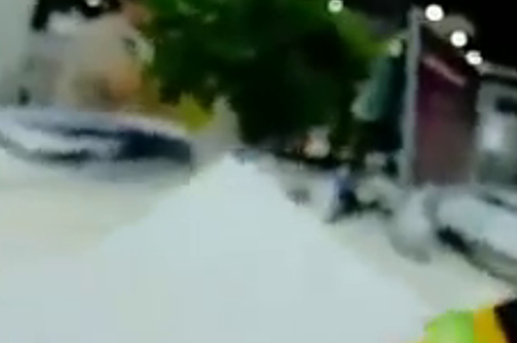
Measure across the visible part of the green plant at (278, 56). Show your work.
True span ≈ 27.1 cm
Endpoints: (151, 67), (374, 48)
Apparent span = √((374 − 151)² + (67 − 48)²) = 224 px
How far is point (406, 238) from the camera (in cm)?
45.8
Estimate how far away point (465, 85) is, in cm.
75.3
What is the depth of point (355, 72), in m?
0.565
